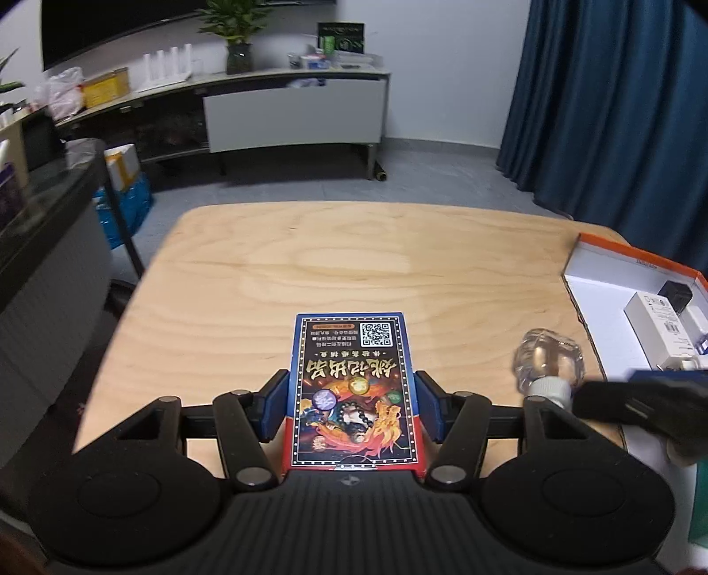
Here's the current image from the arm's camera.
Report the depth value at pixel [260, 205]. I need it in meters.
around 0.35 m
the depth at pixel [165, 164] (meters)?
around 1.28 m
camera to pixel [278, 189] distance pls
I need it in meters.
around 1.22 m
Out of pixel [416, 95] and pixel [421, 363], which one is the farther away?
pixel [416, 95]
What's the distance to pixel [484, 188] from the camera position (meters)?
around 1.38 m
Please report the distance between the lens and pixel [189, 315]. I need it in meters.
around 0.23 m
